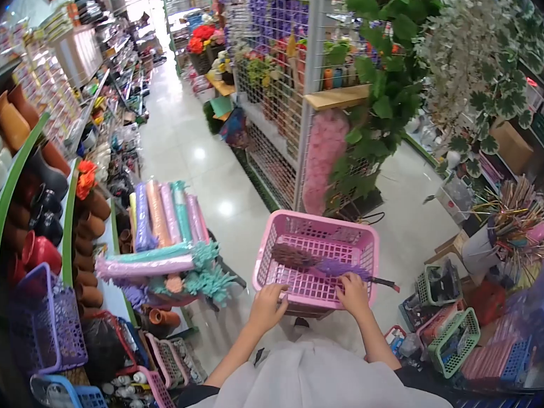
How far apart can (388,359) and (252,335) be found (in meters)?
0.323

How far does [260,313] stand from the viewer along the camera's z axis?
44.5 cm

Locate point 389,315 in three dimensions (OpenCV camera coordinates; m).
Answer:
(0.853, 0.811, 1.241)

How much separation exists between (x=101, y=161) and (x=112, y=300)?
989 mm

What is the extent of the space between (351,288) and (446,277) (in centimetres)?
124.6

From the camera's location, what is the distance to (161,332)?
1.047m

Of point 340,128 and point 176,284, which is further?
point 340,128

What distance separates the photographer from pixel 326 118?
2.374ft

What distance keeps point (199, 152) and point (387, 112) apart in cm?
672.8

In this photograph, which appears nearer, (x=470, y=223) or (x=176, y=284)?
(x=176, y=284)

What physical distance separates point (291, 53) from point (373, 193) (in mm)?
1452

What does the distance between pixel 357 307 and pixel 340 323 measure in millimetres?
958

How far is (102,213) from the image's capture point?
0.960 metres

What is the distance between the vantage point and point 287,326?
1.220m

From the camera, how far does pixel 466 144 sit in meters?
0.479

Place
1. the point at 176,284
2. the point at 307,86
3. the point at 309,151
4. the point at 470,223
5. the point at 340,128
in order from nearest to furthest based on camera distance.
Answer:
the point at 176,284
the point at 307,86
the point at 340,128
the point at 309,151
the point at 470,223

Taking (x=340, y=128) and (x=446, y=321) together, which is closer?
(x=340, y=128)

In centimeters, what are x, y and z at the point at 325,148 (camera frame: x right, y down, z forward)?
(20.9, -21.6, 80.8)

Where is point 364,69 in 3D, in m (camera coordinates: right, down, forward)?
(0.279, -0.408, 0.517)

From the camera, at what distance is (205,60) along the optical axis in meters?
1.692

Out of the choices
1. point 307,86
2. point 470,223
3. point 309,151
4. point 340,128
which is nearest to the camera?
point 307,86

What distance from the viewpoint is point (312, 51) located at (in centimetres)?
52.9

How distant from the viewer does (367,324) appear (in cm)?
43.5
